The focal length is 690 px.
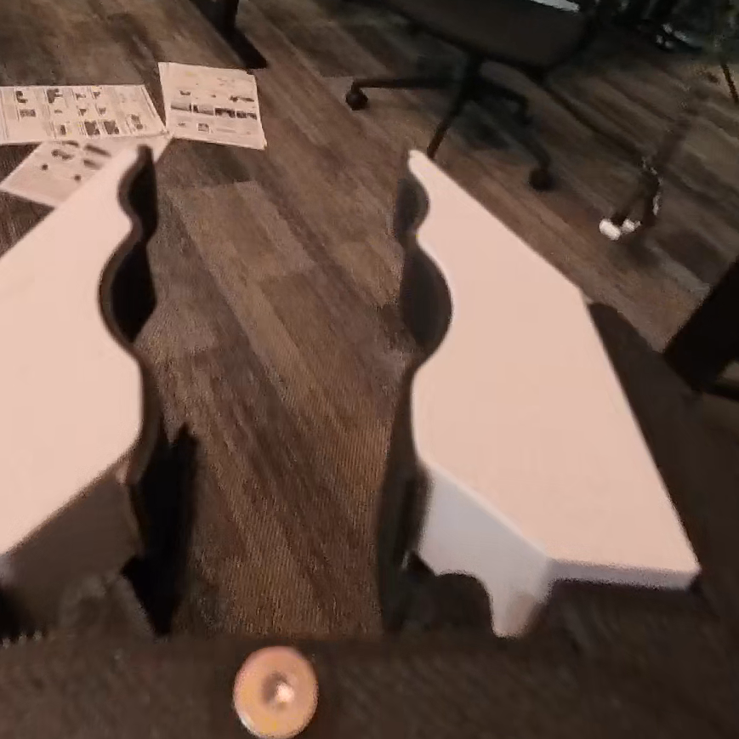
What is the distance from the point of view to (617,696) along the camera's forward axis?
5.9 cm

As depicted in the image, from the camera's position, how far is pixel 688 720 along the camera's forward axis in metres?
0.060

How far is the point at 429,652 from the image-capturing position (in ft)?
0.196

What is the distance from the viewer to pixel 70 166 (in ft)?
5.094

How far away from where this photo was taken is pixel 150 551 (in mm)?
1058

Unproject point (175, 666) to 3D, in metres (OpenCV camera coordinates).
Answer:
(-0.015, 0.021, 0.056)

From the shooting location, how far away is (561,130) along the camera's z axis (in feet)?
7.890

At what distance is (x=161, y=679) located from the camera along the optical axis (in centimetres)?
5.5

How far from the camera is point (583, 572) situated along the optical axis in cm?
7.1

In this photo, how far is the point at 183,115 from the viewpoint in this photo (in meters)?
1.832
